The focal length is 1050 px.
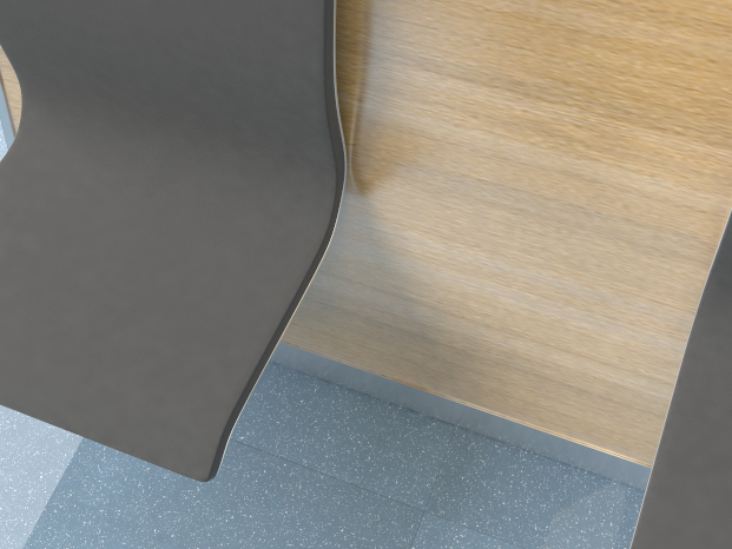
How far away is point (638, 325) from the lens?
135cm

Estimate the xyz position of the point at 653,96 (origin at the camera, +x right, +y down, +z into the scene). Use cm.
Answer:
(31, -19, 112)

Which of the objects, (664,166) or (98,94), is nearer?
(664,166)

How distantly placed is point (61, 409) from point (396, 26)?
0.61m

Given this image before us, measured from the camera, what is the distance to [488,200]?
1.31 meters

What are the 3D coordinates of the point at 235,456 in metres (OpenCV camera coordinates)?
(-0.20, 0.28, 1.65)

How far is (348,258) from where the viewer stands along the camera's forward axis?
4.88 feet

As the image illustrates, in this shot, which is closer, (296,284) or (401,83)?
(401,83)

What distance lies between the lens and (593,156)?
47.4 inches

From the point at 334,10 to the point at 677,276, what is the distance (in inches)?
20.6

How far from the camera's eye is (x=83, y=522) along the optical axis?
1631 mm

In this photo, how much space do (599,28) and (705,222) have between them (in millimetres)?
270

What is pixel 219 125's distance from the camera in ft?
4.45

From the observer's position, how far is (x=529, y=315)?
55.7 inches

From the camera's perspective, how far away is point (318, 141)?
1.30 m

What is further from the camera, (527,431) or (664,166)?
(527,431)

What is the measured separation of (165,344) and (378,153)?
36 cm

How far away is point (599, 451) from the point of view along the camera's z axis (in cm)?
153

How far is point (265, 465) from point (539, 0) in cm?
87

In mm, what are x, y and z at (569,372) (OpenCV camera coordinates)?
(284, 137, 1456)

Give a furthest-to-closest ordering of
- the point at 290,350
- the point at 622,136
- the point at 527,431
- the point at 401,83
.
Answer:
the point at 290,350, the point at 527,431, the point at 401,83, the point at 622,136

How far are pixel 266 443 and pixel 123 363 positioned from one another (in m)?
0.42

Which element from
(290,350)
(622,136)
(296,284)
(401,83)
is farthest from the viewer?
(290,350)
